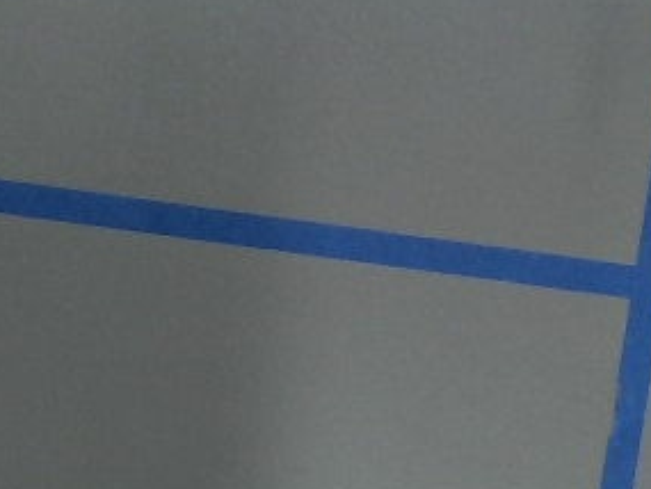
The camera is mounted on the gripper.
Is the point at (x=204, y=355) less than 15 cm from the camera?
No.
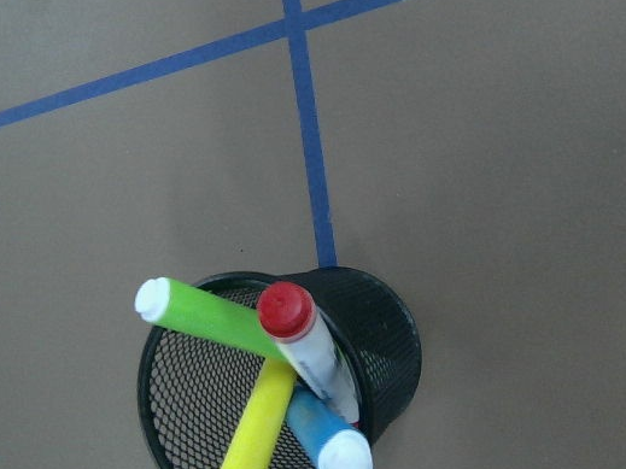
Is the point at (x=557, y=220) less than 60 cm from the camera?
Yes.
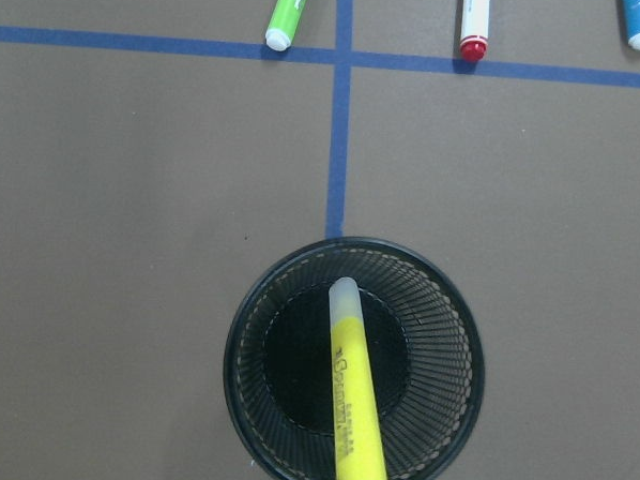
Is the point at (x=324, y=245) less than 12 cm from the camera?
No.
